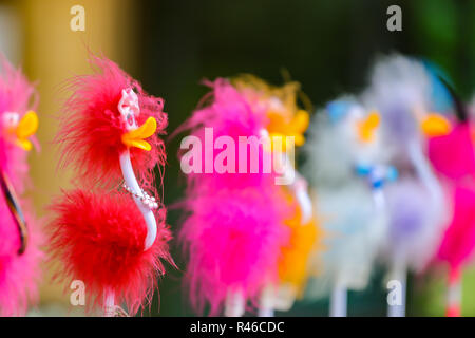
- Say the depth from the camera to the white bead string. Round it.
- 54cm
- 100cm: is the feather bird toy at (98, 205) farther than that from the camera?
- nope
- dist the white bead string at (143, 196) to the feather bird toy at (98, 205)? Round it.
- 3cm
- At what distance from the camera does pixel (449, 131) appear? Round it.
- 70cm
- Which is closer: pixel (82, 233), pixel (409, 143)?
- pixel (82, 233)
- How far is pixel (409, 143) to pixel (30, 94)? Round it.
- 30cm
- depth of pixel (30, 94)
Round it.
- 61cm
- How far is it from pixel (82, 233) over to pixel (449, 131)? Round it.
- 31cm
